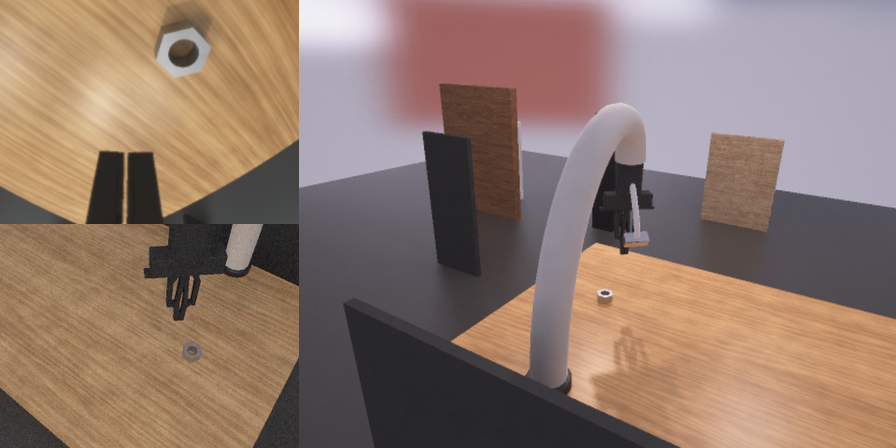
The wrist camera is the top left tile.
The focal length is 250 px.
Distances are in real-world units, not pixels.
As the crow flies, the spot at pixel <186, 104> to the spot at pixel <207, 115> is 3 centimetres.
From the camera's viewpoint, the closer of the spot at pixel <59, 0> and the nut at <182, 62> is the spot at pixel <59, 0>.
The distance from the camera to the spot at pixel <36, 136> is 26 centimetres.
